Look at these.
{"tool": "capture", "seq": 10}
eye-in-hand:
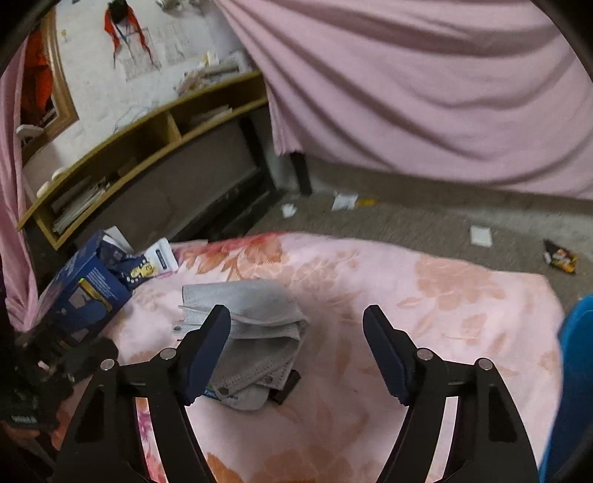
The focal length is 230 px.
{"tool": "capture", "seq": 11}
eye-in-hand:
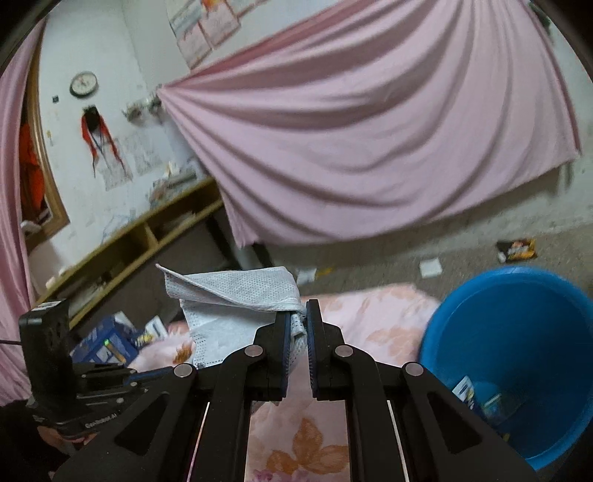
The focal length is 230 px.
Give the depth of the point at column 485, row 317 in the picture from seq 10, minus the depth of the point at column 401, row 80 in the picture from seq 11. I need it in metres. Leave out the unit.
-0.468

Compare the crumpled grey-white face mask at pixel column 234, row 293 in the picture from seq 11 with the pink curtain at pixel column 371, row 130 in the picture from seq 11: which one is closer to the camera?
crumpled grey-white face mask

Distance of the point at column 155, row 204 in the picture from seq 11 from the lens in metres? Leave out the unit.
1.046

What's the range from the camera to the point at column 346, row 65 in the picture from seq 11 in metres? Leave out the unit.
0.628

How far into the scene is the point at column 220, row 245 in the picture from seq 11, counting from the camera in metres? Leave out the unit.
1.486

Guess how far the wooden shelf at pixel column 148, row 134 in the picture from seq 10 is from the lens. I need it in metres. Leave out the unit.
0.671

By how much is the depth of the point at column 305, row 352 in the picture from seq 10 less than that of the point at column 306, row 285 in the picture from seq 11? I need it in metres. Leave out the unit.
1.057

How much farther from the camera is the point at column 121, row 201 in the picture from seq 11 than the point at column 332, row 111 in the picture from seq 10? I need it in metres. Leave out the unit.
0.237

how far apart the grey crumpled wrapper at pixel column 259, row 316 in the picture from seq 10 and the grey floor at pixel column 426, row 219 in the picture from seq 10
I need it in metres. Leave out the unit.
0.939

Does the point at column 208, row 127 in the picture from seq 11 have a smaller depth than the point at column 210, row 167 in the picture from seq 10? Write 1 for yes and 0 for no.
1

